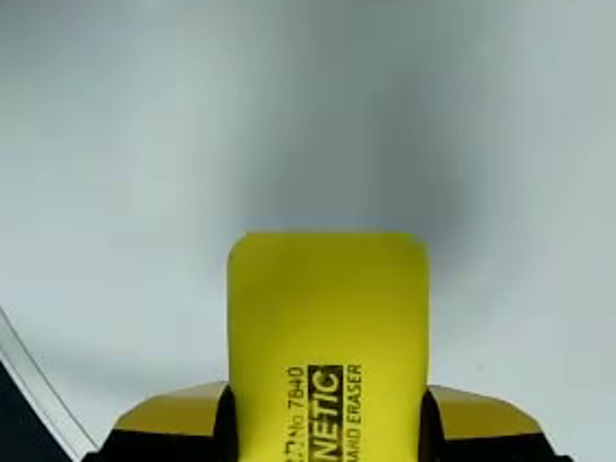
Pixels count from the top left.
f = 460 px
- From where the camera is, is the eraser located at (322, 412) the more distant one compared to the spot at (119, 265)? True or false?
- False
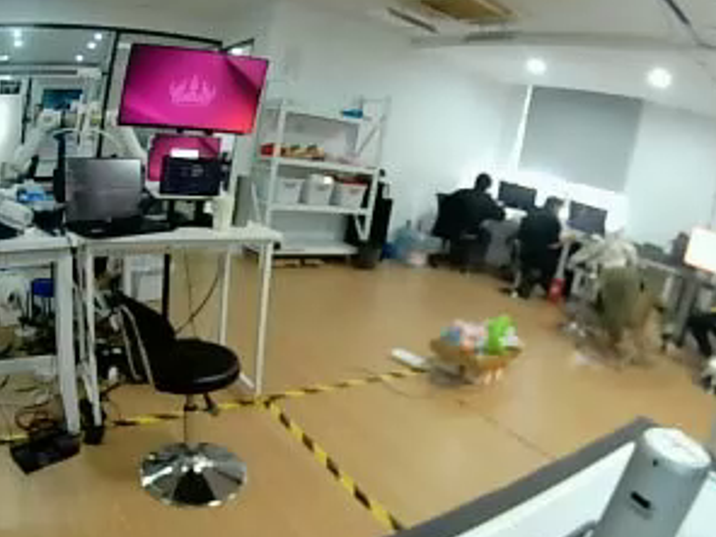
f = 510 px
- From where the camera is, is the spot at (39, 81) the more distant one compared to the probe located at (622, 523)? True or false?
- True
